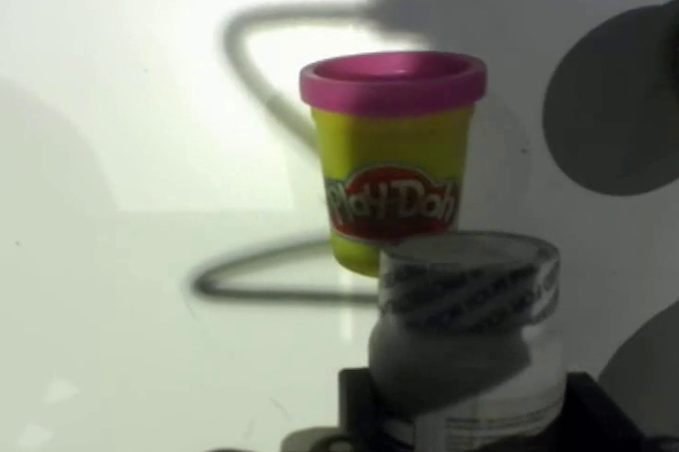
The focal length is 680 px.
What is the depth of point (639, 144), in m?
0.211
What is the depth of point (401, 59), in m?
0.195
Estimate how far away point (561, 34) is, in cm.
20.2
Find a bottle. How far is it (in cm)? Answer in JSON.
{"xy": [465, 346], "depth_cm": 14.3}
